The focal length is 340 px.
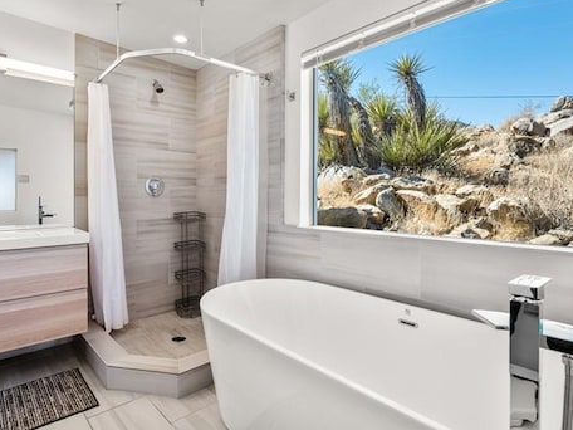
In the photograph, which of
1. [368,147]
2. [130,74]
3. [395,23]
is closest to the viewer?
[395,23]

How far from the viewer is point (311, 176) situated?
2.61m

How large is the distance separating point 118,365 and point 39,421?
453 mm

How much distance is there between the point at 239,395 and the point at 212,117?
244 centimetres

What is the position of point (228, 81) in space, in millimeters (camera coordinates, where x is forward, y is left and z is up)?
(3045, 552, 1245)

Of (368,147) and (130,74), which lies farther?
(130,74)

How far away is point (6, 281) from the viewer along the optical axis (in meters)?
1.96

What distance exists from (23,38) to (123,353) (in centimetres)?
243

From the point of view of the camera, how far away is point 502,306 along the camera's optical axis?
1.72 metres

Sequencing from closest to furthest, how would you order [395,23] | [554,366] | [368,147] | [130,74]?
[554,366]
[395,23]
[368,147]
[130,74]

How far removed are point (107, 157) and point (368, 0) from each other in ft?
7.02

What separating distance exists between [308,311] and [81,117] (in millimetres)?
2360

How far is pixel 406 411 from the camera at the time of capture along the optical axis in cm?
102

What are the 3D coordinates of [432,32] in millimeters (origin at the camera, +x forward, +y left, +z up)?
(2099, -879, 1119)

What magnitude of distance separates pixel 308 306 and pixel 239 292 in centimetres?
45

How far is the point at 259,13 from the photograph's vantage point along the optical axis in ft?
7.74

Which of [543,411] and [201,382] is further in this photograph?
[201,382]

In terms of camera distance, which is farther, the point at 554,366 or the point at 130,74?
the point at 130,74

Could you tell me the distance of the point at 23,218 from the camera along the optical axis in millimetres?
2468

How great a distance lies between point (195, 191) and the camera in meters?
3.45

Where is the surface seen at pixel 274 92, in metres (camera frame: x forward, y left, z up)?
(2.67, 0.11, 0.99)

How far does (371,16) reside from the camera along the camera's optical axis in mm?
2058

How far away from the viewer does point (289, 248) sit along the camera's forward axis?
103 inches
